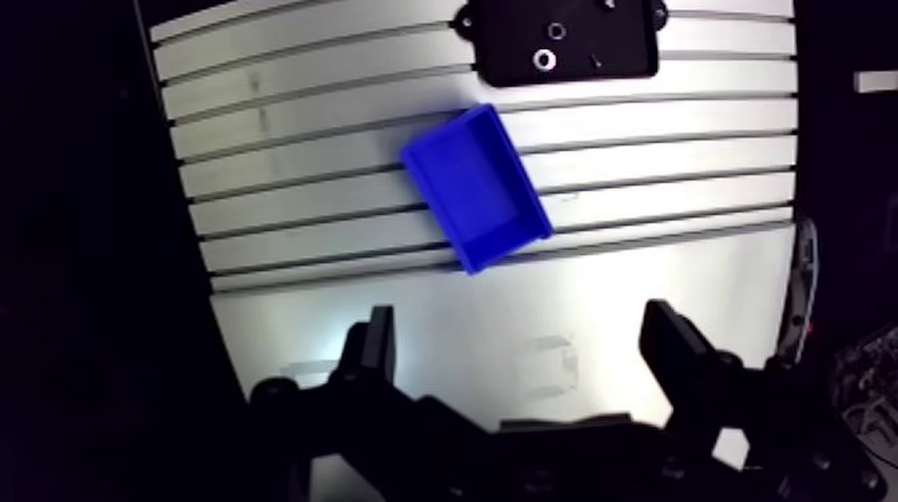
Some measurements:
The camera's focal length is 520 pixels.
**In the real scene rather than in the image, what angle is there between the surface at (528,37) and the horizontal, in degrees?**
1

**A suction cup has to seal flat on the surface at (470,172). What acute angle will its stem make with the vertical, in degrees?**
3

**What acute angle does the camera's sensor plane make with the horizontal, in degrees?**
20

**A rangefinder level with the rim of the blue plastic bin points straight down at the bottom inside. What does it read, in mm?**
70

